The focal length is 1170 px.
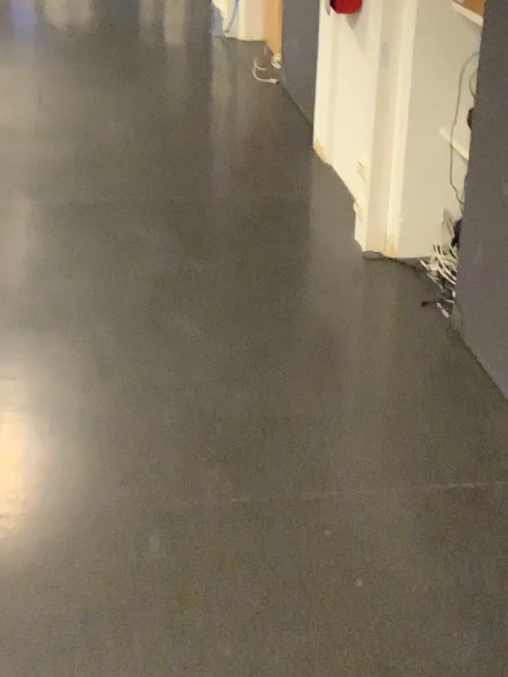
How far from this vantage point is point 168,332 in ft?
10.9

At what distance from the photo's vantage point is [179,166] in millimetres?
4511

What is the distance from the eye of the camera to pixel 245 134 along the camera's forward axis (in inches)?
192

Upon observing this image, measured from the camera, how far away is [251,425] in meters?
2.89

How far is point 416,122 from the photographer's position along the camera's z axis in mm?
3629

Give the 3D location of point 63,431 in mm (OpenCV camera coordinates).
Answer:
(-451, 218, 2827)

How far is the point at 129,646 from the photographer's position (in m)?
2.20

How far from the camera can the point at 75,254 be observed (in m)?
3.75

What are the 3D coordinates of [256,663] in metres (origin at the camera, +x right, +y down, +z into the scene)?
(0.00, 0.57, 2.18)

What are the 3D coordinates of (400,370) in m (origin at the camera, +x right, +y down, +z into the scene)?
(0.39, 0.08, 3.17)

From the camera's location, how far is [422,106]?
142 inches

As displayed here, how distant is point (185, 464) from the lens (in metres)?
2.73
